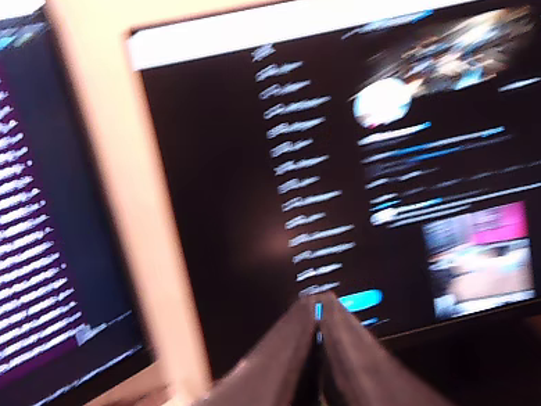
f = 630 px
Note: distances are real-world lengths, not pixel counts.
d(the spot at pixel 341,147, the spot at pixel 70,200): 9.4 inches
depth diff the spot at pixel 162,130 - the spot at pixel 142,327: -4.5 inches
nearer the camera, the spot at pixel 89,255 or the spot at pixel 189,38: the spot at pixel 189,38
